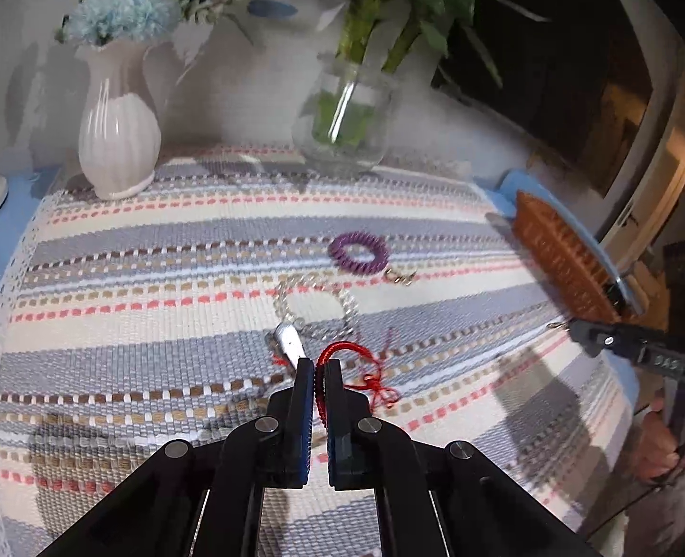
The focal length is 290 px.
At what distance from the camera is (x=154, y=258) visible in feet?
0.666

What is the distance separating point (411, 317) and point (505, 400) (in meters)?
0.113

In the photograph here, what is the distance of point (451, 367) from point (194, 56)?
44.9cm

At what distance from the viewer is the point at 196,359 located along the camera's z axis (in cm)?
16.3

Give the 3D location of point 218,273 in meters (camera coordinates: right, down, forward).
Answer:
(-0.096, -0.004, 0.213)

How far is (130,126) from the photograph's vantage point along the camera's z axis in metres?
0.191

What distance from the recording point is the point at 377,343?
0.700 ft

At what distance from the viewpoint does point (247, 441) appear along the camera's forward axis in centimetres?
6.9

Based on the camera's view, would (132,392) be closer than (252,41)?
Yes

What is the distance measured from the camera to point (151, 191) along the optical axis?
0.259 metres

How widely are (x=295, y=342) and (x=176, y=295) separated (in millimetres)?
94

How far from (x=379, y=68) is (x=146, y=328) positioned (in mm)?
373

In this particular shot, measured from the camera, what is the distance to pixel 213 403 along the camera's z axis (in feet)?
0.484

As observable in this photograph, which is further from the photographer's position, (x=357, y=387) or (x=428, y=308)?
(x=428, y=308)

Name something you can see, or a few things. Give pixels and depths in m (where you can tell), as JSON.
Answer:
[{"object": "striped mat", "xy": [138, 259], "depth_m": 0.197}, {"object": "clear bead bracelet", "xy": [342, 304]}, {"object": "red cord bracelet", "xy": [352, 352]}]

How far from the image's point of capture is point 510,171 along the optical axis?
2.064 ft

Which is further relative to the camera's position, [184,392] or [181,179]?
[181,179]

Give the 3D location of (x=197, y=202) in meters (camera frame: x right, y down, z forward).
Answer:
(-0.146, -0.079, 0.265)
